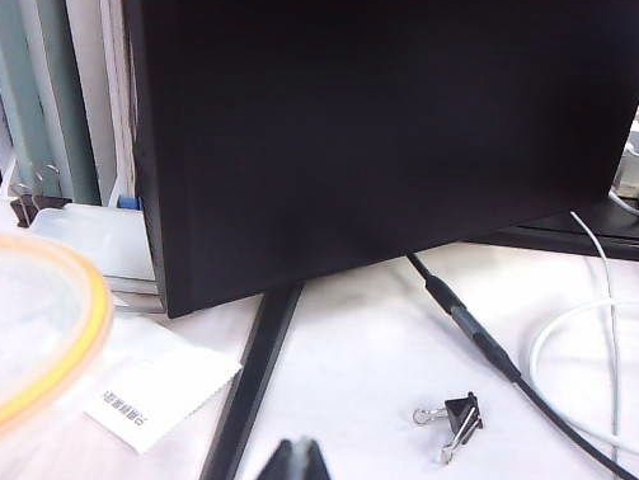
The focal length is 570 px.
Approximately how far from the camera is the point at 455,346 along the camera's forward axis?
375mm

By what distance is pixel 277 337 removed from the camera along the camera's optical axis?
0.369 meters

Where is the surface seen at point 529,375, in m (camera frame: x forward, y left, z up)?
(0.355, -0.131, -0.085)

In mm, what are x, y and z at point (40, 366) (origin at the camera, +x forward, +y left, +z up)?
(231, 107, -48)

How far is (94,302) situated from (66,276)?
0.108ft

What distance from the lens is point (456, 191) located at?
37.2 cm

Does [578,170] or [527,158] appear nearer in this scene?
[527,158]

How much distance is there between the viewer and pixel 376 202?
342 millimetres

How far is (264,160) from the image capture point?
28.9 centimetres

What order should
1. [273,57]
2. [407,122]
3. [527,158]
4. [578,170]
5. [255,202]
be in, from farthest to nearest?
[578,170]
[527,158]
[407,122]
[255,202]
[273,57]

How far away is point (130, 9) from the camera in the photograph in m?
0.234

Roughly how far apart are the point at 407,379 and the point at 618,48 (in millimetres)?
263

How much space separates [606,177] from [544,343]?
0.524ft

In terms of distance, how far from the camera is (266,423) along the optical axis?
1.024ft

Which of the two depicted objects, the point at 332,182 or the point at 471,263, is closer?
the point at 332,182

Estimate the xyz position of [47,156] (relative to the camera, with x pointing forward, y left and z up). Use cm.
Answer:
(41.1, 18.6, 5.7)

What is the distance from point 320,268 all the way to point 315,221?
35 mm

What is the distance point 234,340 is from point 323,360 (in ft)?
0.186

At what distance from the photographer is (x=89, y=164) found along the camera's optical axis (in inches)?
17.04

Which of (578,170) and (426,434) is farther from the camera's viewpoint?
(578,170)

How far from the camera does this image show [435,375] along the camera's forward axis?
0.351 metres

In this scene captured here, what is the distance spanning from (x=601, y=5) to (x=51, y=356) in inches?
14.19

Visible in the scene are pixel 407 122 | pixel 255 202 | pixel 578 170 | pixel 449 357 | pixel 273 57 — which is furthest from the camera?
pixel 578 170
